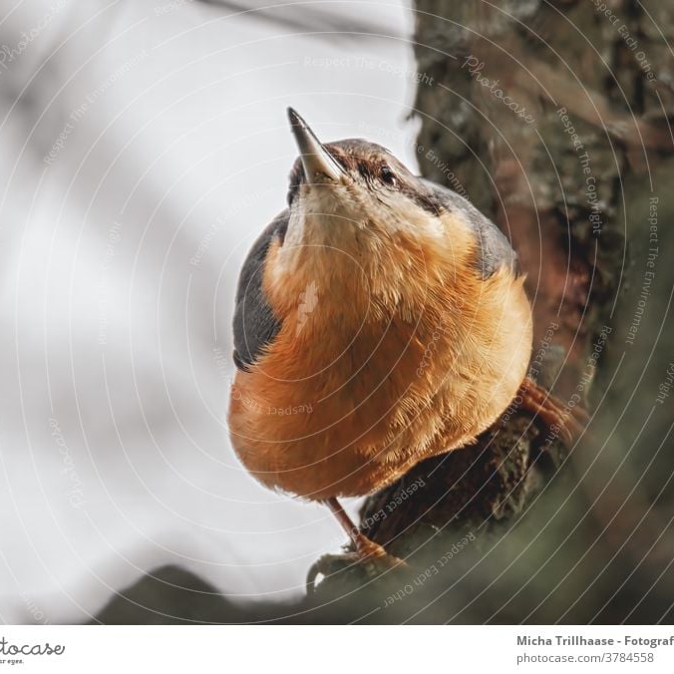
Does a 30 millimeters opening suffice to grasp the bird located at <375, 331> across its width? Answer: No
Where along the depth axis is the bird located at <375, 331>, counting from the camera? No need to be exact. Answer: 25 centimeters
